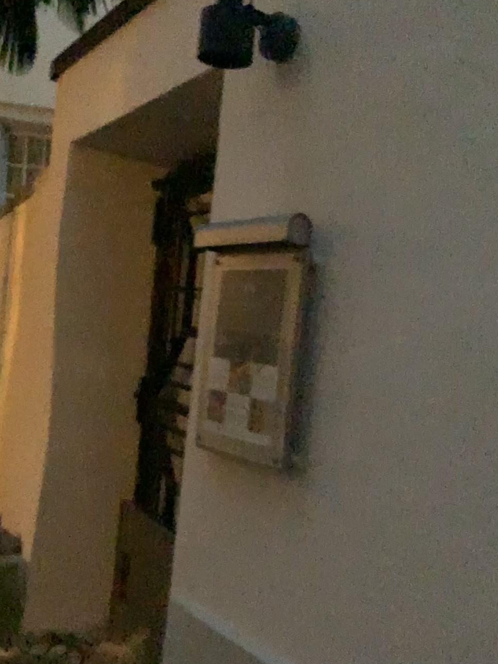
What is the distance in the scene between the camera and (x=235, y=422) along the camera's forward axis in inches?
79.7

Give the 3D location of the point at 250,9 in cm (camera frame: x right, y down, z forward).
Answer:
(0, -76, 197)

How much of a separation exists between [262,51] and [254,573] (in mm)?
1257

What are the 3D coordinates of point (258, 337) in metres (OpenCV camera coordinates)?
(0.02, 0.01, 1.98)

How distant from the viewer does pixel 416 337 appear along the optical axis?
1635 mm

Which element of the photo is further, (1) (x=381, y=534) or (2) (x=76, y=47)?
(2) (x=76, y=47)

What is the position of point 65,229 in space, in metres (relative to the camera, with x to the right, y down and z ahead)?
(-0.78, -0.43, 3.50)

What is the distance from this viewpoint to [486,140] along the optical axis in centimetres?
156

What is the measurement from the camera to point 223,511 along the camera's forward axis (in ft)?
6.92

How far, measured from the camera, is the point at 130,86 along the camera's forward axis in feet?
9.68

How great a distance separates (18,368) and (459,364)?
10.3 feet

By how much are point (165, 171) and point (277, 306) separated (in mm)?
1854

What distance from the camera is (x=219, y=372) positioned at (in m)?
2.11

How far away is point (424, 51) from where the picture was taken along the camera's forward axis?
171 cm

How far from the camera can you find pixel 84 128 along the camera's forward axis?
3.34 m

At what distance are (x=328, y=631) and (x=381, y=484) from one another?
0.35 meters

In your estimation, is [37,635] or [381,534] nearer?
[381,534]

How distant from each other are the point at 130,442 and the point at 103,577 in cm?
60

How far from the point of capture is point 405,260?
1.69 m

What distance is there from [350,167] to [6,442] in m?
2.94
